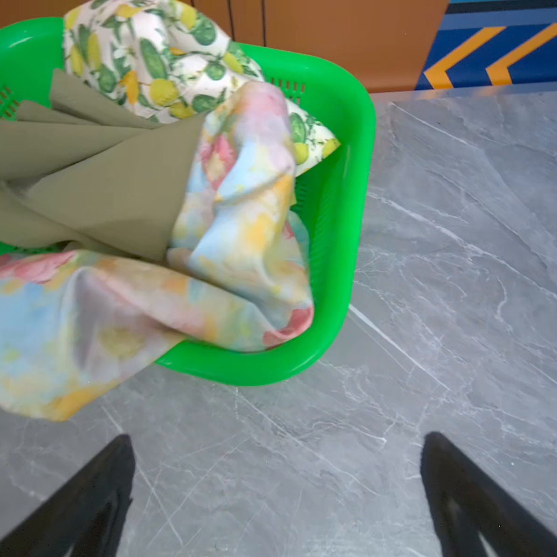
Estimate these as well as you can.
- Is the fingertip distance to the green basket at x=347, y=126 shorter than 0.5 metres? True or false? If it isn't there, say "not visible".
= true
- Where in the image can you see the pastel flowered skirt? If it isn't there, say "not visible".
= x=76, y=327
